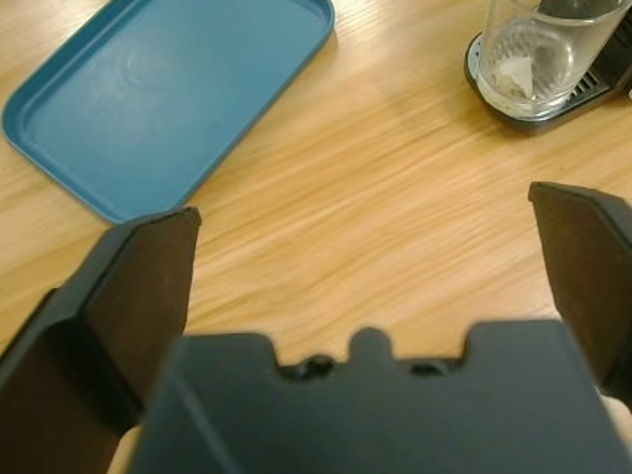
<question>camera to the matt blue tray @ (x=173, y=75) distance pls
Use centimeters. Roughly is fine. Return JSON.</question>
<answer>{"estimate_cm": 35}</answer>
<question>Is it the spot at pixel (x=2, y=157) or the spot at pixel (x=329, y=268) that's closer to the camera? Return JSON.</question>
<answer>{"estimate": "spot at pixel (x=329, y=268)"}</answer>
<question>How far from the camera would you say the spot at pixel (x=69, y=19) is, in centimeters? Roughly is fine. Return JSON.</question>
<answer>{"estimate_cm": 39}</answer>
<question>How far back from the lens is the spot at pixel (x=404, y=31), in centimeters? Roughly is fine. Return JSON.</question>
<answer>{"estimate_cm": 34}</answer>
